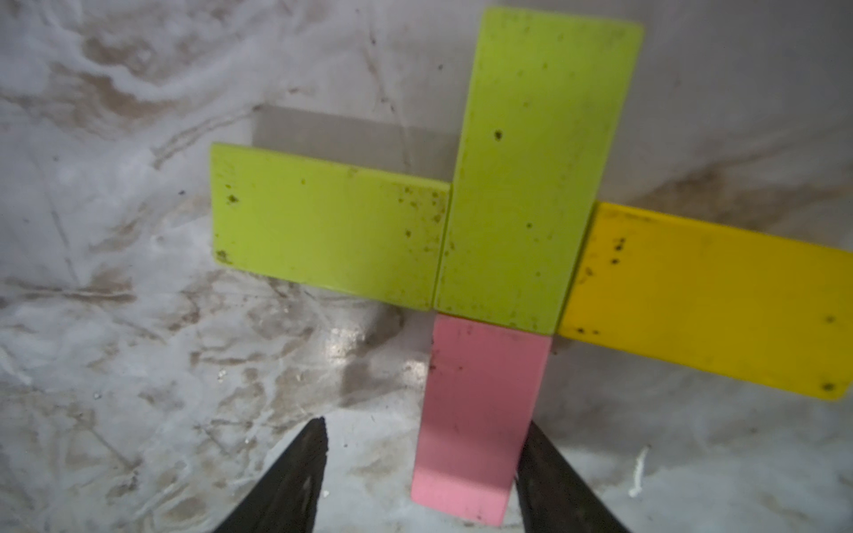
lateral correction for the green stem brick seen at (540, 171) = right
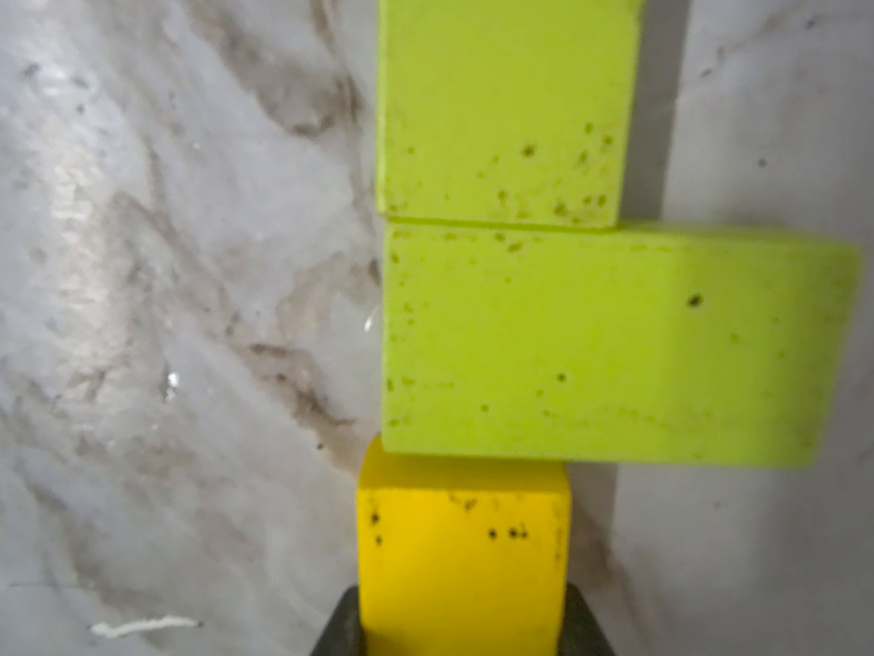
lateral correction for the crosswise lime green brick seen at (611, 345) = right
